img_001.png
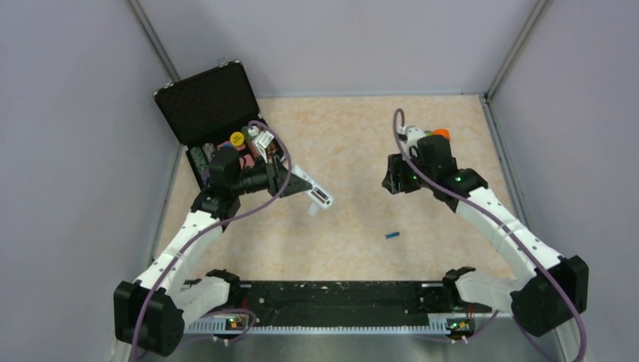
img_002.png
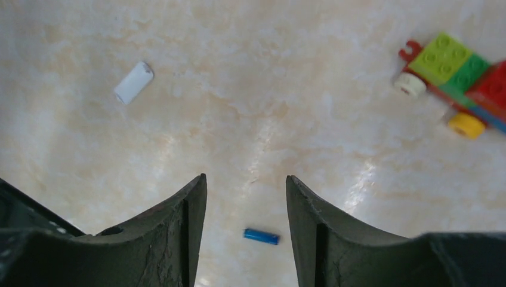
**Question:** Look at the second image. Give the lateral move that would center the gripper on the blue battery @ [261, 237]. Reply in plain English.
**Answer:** The lateral shift required before the jaws line up with the blue battery @ [261, 237] is 1.3 centimetres to the right.

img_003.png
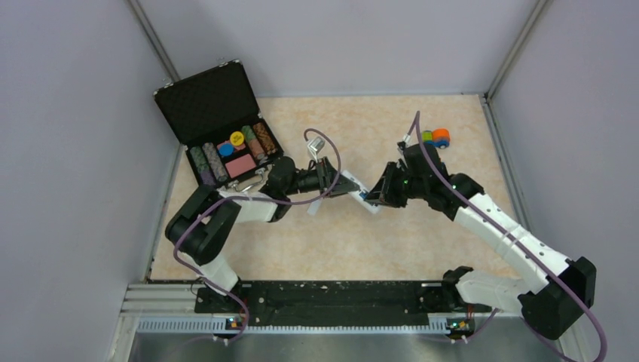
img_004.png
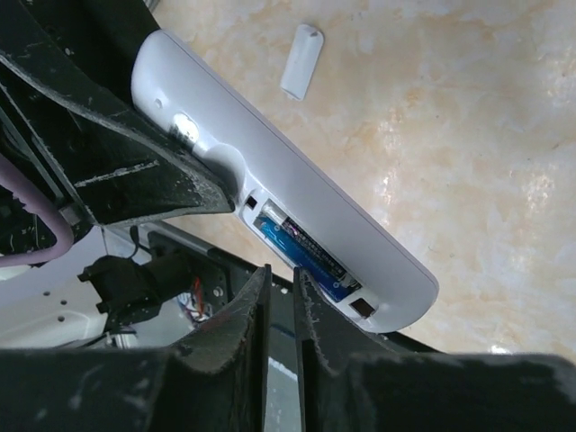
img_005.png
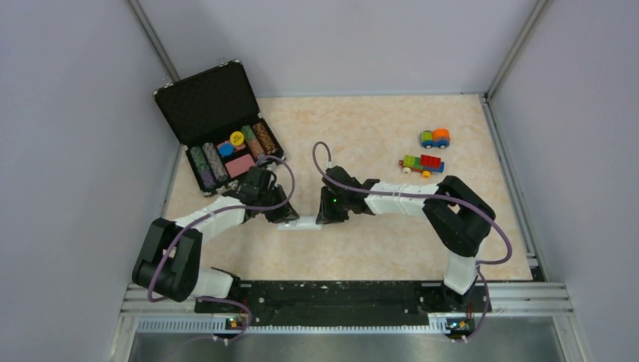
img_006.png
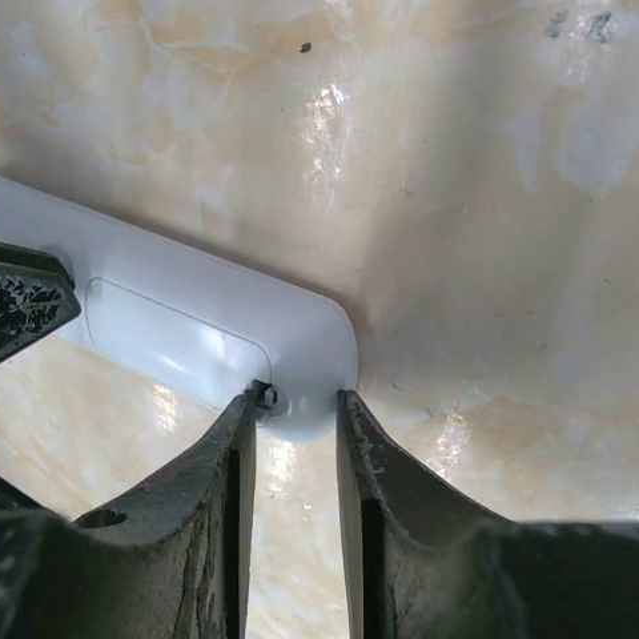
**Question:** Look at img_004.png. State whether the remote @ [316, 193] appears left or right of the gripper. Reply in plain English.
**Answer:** Measured against the claw, the remote @ [316, 193] lies right.

